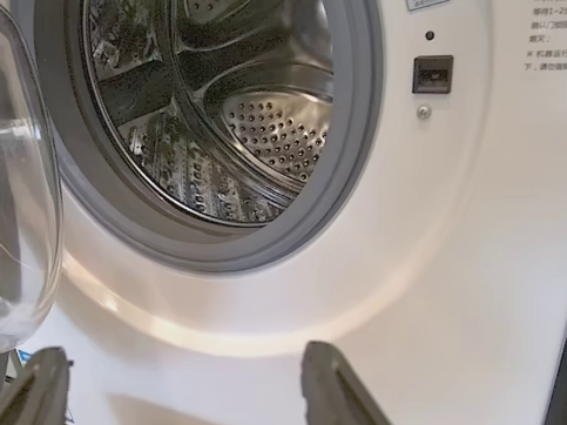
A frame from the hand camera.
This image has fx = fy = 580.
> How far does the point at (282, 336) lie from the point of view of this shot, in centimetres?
It's 51.5 centimetres away.
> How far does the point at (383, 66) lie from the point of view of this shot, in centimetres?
It's 39.0 centimetres away.
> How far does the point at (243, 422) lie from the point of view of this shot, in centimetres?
It's 57.0 centimetres away.
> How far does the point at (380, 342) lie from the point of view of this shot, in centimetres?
It's 45.6 centimetres away.
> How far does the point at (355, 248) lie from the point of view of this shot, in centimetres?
It's 45.3 centimetres away.
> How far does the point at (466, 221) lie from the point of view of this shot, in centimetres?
It's 39.0 centimetres away.
